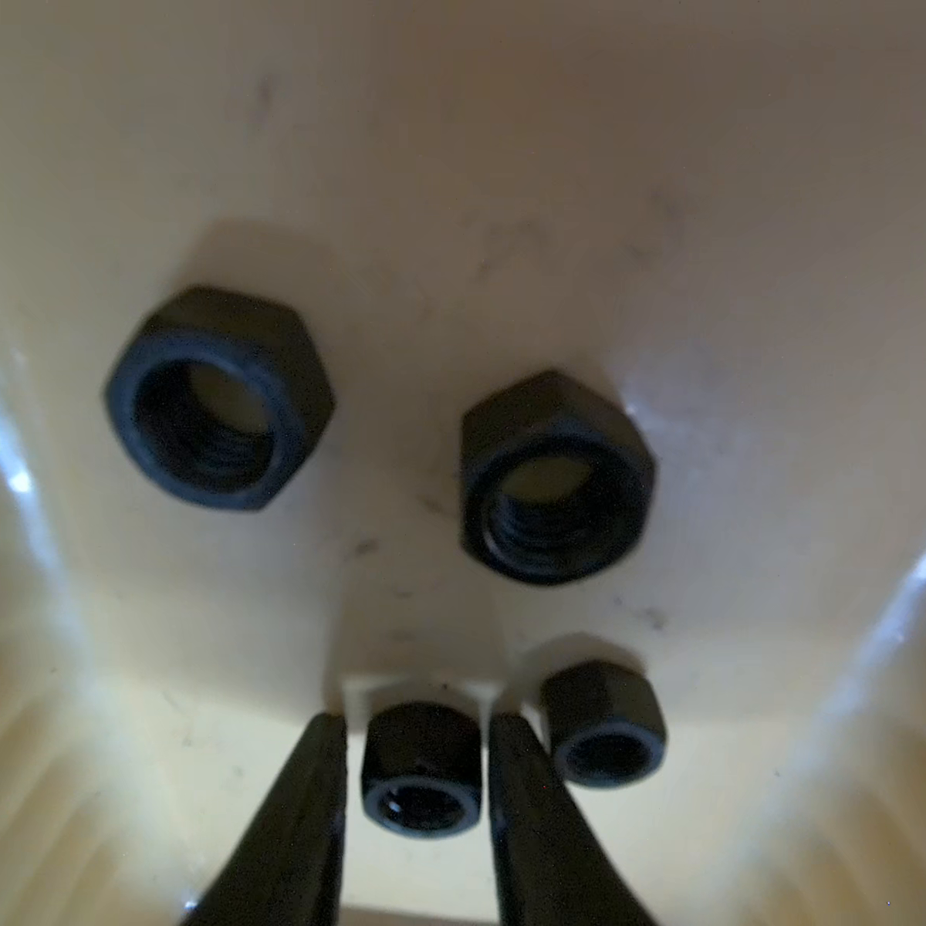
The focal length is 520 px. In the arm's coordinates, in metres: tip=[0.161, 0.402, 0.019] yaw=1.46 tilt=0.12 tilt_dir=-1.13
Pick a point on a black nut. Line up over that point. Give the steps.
Black nut: at (420, 777)
Where the gripper would land: (400, 752)
Error right in the image ≈ 0.004 m
Error up in the image ≈ 0.009 m (as if seen from straight overhead; perspective puts the point's pixel below the landing spot)
Image right, in the arm's axes = (cos(yaw), sin(yaw)) = (cos(1.46), sin(1.46)) = (0.111, 0.994)
Image up, in the arm's axes = (-sin(yaw), cos(yaw)) = (-0.994, 0.111)
Move = error right × image right + error up × image up = 0.004 × (0.111, 0.994) + 0.009 × (-0.994, 0.111) = (-0.009, 0.005) m
Goal = tip + move = (0.161, 0.402) + (-0.009, 0.005) = (0.152, 0.407) m
Length of the move = √((-0.009)² + 0.005²) = 0.010 m
Lined up to begin with (within 0.02 m)? 0.010 < 0.02, so yes
